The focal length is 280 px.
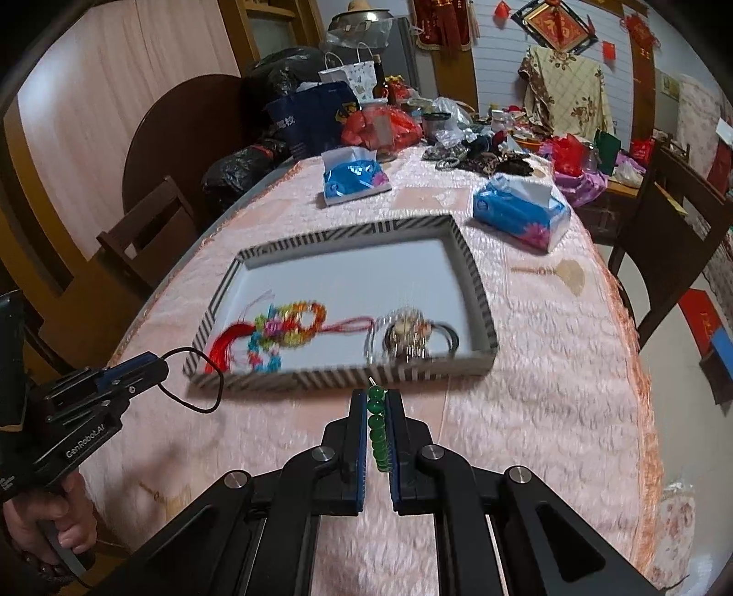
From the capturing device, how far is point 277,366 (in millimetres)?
289

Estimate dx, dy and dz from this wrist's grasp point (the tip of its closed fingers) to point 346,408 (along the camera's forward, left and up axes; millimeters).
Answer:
(119, 22, -39)

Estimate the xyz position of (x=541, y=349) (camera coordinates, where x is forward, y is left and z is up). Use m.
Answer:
(0.241, -0.170, -0.024)

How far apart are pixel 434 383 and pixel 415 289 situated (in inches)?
4.82

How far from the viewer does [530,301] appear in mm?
281

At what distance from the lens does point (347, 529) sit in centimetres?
17.7

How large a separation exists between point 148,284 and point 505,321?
0.965 metres

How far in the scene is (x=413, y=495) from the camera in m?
0.063

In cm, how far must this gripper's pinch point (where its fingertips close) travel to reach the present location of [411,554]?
13.8

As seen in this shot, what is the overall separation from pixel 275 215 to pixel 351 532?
0.578 meters

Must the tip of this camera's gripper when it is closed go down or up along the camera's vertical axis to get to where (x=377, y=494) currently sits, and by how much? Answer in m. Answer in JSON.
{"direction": "down", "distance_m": 0.096}

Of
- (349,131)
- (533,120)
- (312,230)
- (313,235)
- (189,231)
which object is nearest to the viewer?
(313,235)

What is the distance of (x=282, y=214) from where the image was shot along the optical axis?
0.545 m

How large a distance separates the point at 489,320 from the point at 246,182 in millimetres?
963

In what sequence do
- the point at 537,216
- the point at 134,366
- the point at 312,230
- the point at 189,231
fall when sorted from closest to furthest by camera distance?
the point at 134,366, the point at 537,216, the point at 312,230, the point at 189,231

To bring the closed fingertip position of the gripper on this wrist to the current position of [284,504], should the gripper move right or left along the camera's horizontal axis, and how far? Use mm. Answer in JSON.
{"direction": "left", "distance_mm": 20}

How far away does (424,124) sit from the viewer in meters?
0.644

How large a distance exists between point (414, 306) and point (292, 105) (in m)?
0.830

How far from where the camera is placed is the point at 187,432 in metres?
0.257

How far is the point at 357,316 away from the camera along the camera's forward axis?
1.030 feet

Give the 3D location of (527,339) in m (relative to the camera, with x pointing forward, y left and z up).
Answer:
(0.253, -0.160, -0.014)

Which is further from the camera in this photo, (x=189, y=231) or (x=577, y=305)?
(x=189, y=231)

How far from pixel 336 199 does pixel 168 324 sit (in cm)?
38.9

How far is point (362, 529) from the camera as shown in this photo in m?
0.175

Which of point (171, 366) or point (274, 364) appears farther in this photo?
point (171, 366)

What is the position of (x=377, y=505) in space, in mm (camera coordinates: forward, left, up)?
(187, -7, -139)

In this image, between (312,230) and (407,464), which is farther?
(312,230)
